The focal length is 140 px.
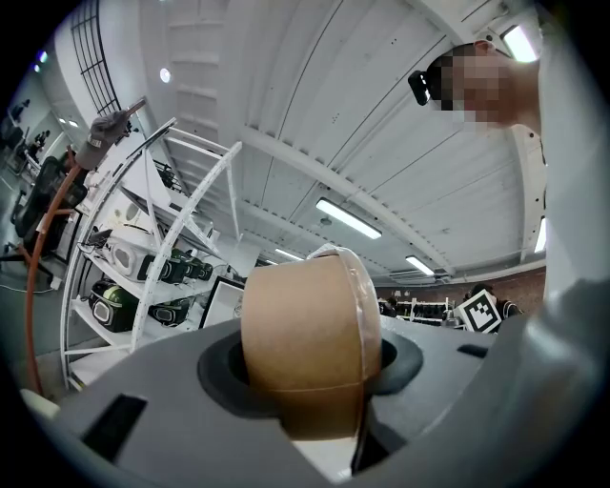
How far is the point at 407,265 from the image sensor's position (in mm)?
3701

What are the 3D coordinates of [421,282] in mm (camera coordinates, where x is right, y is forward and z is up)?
(3629, 3754, -1286)

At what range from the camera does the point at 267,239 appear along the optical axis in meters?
5.081

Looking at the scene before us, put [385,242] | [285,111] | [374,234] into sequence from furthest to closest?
[385,242], [374,234], [285,111]

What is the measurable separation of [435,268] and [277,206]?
4.403m

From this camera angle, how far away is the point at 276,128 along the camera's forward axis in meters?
1.445

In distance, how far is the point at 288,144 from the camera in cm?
162.2

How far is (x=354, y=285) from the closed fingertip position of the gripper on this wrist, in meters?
0.051

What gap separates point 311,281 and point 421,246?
323.4 centimetres

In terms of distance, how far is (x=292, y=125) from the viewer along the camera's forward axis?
1.369 meters

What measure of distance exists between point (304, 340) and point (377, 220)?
9.058ft

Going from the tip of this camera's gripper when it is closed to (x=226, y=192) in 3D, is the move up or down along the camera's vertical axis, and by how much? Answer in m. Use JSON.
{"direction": "up", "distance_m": 0.451}

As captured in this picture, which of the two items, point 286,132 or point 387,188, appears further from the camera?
point 387,188

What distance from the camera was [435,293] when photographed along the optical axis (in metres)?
3.279

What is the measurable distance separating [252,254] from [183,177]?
485.0 cm

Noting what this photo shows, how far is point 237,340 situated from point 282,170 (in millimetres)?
2342

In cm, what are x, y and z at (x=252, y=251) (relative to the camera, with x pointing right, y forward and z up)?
(-221.4, 559.0, -36.9)

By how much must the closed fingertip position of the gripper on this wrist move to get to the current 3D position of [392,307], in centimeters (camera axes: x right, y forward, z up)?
(187.3, 263.5, -139.3)

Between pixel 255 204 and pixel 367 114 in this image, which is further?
pixel 255 204

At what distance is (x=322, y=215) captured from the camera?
2899 mm

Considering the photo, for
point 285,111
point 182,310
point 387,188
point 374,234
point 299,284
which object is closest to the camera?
point 299,284

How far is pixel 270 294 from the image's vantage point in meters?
0.075

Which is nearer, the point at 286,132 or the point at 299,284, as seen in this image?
the point at 299,284

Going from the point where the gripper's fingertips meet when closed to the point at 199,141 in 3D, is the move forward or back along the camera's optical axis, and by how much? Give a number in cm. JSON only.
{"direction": "forward", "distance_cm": 55.4}

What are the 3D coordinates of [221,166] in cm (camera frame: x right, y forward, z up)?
(-48.2, 68.9, 42.9)

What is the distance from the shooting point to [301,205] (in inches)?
109.26

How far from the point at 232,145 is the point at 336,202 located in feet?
5.907
